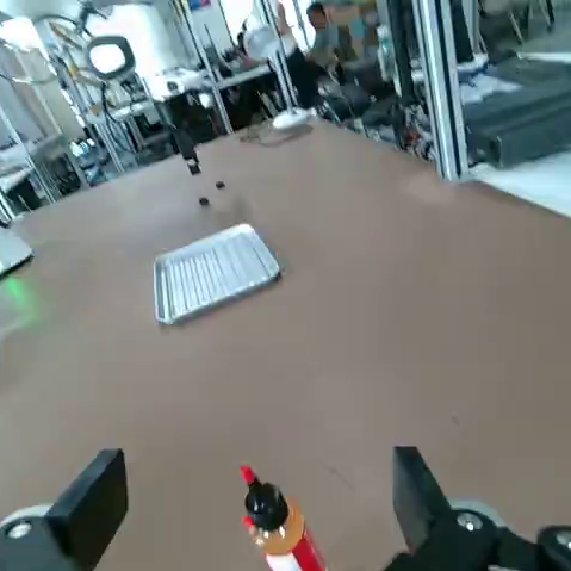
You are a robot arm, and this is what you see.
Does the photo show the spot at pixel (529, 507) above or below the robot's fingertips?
below

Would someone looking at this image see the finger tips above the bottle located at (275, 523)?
yes

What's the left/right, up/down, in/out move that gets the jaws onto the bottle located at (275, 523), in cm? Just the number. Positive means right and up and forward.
(0.1, -9.2, 9.7)

